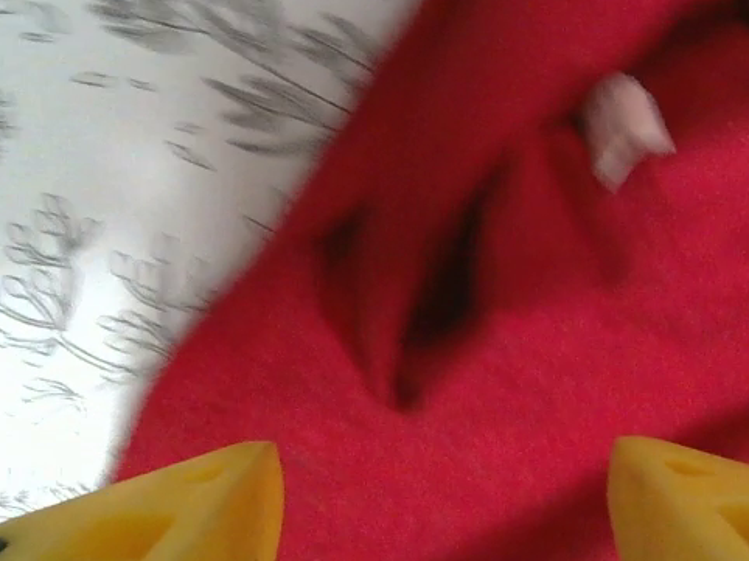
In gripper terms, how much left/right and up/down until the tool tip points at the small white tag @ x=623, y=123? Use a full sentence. To point right at the small white tag @ x=623, y=123, I need to shift 1.5 inches to the right and 1.5 inches up.
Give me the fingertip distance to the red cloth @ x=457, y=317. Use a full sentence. The gap between the jaw tips and the red cloth @ x=457, y=317 is about 2.2 inches.
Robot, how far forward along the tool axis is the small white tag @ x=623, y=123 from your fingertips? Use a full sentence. The axial distance from the jaws to the small white tag @ x=623, y=123 is 2.3 inches.
